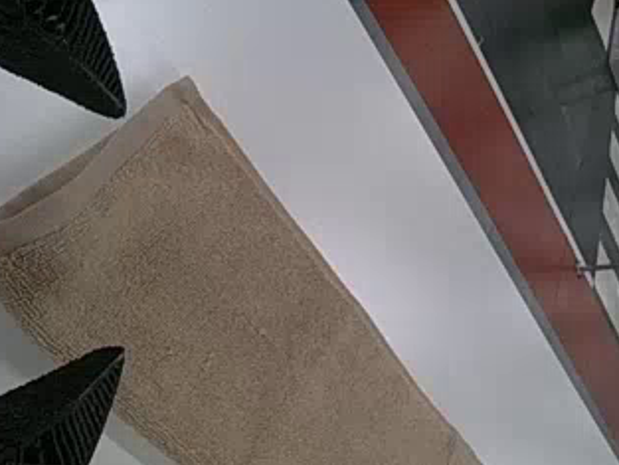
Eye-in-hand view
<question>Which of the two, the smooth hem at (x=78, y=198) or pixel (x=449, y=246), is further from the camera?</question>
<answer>pixel (x=449, y=246)</answer>
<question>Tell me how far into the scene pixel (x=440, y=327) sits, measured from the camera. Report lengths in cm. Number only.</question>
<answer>43</answer>
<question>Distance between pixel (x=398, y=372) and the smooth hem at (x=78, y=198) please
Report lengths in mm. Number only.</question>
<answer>291</answer>
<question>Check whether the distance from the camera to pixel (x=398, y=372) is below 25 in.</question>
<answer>yes</answer>
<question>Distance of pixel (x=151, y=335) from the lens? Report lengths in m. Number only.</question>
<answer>0.24</answer>
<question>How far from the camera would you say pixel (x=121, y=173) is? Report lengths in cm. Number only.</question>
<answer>24</answer>
